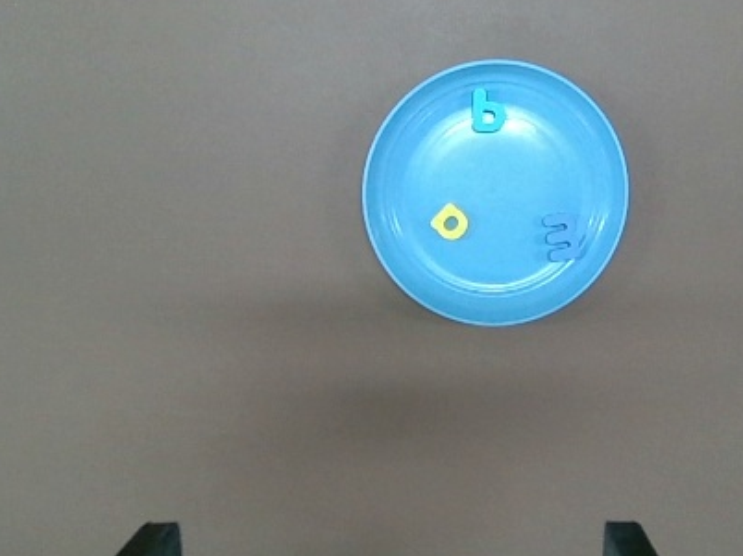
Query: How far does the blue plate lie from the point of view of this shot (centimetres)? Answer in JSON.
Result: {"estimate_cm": 54.7}
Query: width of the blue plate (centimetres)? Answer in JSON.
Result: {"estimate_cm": 19.6}
